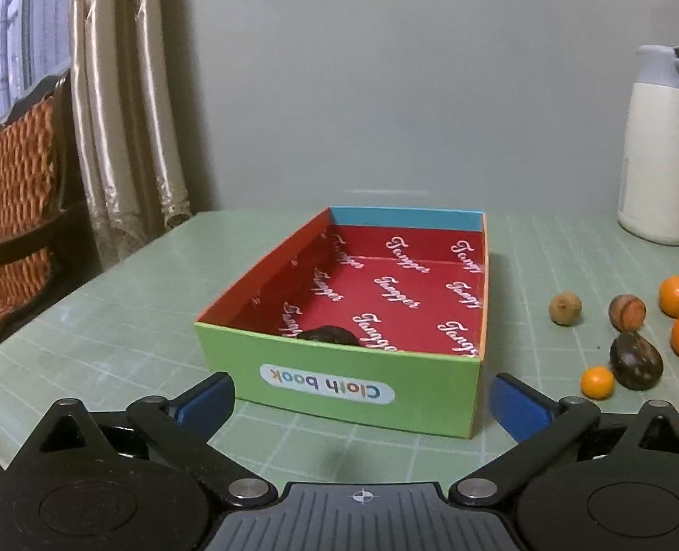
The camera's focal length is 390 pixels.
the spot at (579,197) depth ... 52 cm.
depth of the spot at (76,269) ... 71 cm.
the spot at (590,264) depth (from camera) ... 36 cm.
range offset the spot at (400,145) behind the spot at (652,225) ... 21 cm.
